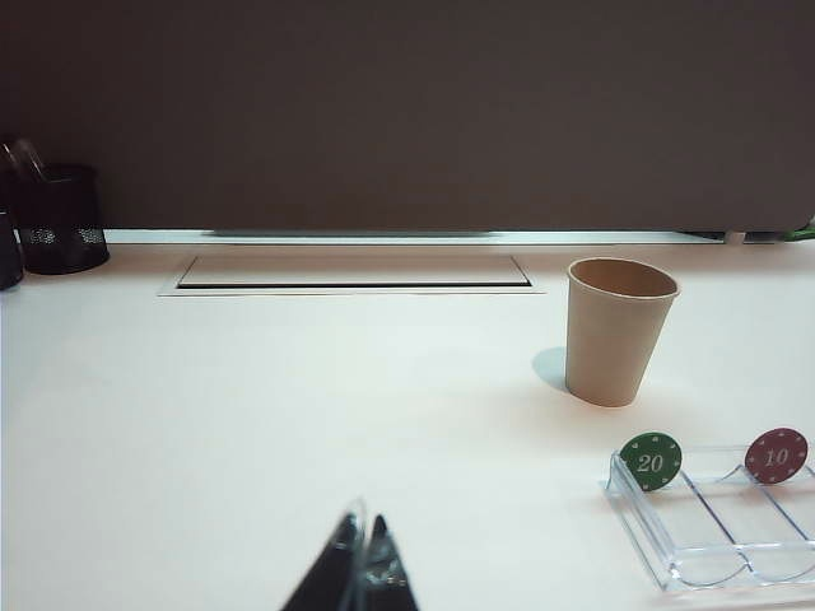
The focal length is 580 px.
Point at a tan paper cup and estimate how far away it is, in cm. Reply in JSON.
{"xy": [620, 298], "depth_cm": 37.8}
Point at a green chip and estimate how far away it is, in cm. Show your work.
Position in the image: (652, 455)
Edge pixels: (632, 472), (677, 443)
Apparent span = sqrt((677 - 632)^2 + (472 - 443)^2) = 54 px
Actual span ≈ 3.1 cm
Distance = focal length * actual span / apparent span = 580 * 3.1 / 54 = 33.3 cm
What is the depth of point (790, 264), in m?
0.711
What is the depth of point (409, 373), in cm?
45.7
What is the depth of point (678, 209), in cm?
73.3
